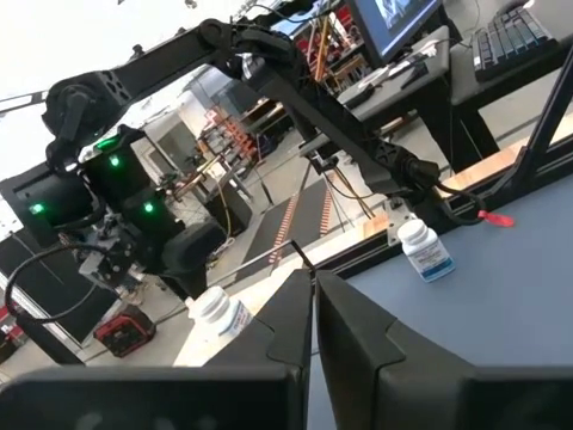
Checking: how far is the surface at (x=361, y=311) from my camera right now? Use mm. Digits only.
78
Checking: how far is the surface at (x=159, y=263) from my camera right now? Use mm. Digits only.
415
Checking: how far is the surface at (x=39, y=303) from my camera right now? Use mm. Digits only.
4134
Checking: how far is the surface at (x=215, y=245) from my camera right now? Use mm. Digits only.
404
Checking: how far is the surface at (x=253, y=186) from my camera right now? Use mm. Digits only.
5093
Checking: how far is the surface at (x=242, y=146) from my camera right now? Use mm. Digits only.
4953
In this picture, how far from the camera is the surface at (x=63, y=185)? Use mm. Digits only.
376
